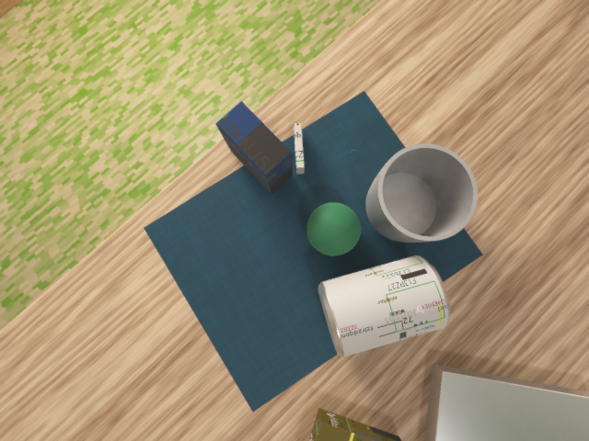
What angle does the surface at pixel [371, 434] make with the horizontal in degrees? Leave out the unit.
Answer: 90
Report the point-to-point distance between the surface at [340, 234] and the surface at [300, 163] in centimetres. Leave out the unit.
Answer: 9.5
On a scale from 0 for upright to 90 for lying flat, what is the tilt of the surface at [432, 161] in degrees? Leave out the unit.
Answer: 2
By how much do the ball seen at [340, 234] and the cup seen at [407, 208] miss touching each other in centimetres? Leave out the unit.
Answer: 1.5
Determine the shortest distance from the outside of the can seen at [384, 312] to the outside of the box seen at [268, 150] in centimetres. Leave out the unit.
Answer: 11.2
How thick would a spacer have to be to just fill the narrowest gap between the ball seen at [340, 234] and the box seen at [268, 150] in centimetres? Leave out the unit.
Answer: 5.0
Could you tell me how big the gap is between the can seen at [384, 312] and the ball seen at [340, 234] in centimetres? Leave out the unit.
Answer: 2.1
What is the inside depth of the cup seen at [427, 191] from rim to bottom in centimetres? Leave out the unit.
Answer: 7.2
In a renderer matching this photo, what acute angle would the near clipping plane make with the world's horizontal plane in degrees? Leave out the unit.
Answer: 8
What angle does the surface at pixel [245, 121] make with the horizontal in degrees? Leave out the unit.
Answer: 0
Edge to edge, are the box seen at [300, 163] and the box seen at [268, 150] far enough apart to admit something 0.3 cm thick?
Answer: yes
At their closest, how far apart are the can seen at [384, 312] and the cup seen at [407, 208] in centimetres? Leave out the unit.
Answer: 1.3
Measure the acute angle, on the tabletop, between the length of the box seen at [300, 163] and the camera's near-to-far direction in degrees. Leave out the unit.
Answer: 3
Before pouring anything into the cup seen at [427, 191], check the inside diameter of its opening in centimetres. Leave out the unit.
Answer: 8.5
